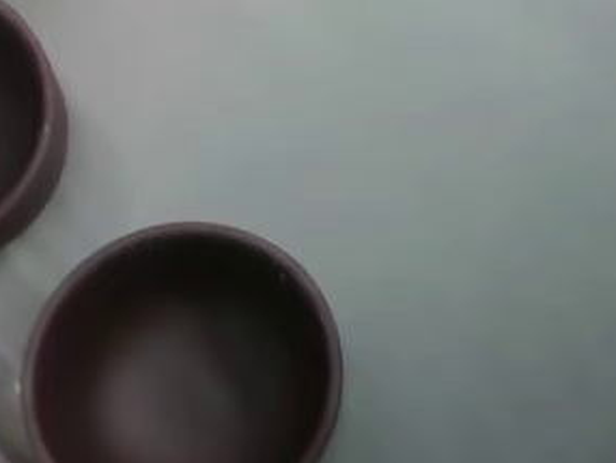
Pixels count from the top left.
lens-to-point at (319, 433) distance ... 19.9cm
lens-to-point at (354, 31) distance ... 24.1cm
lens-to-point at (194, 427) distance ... 21.8cm
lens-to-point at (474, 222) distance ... 22.9cm
